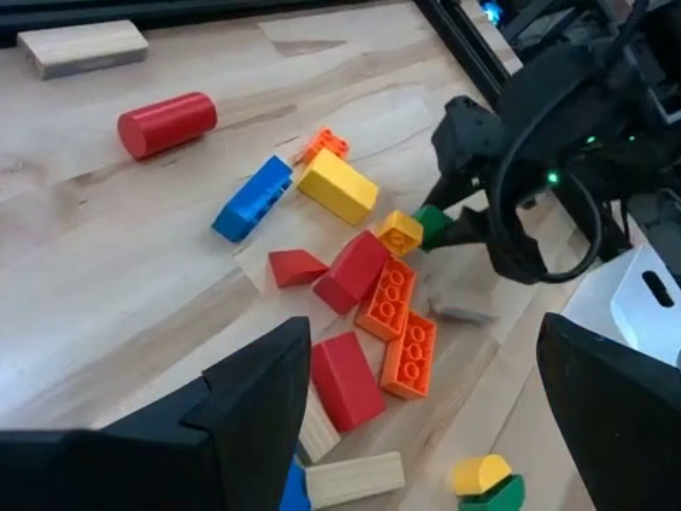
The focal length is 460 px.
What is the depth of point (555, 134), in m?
0.275
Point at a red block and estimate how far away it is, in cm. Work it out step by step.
Position in the image: (352, 399)
Edges: (326, 341), (362, 422)
Size in the image = √((362 − 326)² + (422 − 341)²) = 89 px
True size ≈ 5.9 cm
Distance = focal length × true size ÷ size in the image = 460 × 5.9 ÷ 89 = 30.5 cm
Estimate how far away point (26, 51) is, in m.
0.291
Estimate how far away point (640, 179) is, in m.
0.591
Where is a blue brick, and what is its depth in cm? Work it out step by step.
Position in the image: (248, 206)
Edges: (222, 235), (285, 164)
Size in the image = √((285 − 222)² + (235 − 164)²) = 95 px
True size ≈ 7.1 cm
Distance = focal length × true size ÷ size in the image = 460 × 7.1 ÷ 95 = 34.4 cm
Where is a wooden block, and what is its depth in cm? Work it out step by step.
Position in the image: (68, 50)
Edges: (28, 56), (146, 42)
Size in the image = √((146 − 28)² + (56 − 42)²) = 119 px
True size ≈ 7.6 cm
Distance = focal length × true size ÷ size in the image = 460 × 7.6 ÷ 119 = 29.4 cm
